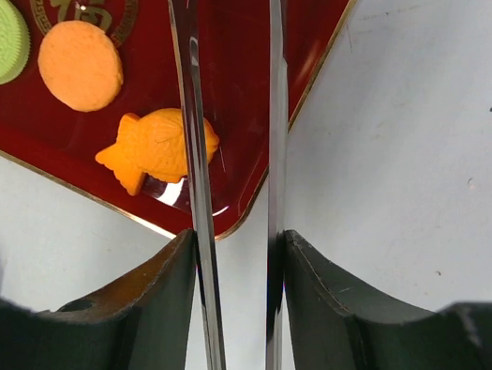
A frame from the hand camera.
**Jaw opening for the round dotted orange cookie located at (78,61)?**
43 mm

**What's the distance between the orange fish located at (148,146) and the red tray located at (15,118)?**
80 mm

